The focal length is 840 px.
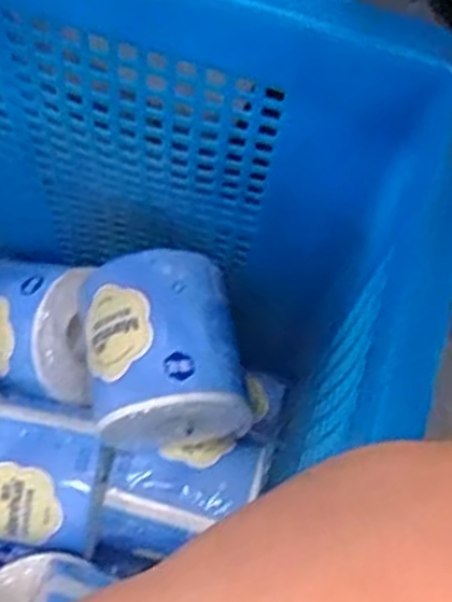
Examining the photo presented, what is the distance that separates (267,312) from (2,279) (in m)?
0.203

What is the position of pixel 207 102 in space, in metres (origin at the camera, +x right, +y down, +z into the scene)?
(-0.009, -0.096, 0.415)

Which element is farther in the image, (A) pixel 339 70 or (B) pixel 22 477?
(B) pixel 22 477

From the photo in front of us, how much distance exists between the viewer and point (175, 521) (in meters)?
0.586

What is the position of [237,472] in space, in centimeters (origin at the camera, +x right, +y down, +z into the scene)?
(0.8, 12.3, 60.0)

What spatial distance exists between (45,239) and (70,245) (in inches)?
1.07

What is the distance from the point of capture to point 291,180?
0.459 metres

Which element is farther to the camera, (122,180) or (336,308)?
(336,308)

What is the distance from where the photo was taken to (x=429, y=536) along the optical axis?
232 mm

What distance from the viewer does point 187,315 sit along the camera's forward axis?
540 millimetres

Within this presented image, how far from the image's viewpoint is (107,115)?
17.41 inches

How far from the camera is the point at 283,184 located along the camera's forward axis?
46.5cm

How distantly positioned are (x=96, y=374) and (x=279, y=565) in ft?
1.088

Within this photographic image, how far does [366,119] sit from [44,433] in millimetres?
310

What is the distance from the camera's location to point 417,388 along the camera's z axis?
0.310 m

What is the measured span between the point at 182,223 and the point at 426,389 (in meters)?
0.269

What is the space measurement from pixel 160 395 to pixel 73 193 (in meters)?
0.144

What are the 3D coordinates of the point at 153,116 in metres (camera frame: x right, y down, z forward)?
(-0.037, -0.094, 0.433)

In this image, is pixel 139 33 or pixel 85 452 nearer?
pixel 139 33

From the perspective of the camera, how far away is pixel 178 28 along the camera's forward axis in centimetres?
38.1

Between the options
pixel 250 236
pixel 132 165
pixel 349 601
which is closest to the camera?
pixel 349 601

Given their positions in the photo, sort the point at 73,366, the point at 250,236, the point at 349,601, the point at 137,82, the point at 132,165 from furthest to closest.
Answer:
the point at 73,366
the point at 250,236
the point at 132,165
the point at 137,82
the point at 349,601

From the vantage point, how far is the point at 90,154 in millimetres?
487
